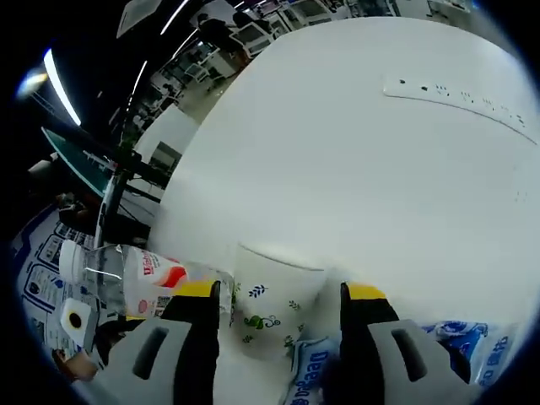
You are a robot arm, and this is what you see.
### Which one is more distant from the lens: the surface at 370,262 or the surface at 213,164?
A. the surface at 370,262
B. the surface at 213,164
B

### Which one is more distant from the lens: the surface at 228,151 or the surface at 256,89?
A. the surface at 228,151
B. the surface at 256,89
B

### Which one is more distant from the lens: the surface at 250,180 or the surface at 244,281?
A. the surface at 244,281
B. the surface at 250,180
B

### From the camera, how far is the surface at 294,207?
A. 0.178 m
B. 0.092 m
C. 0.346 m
A

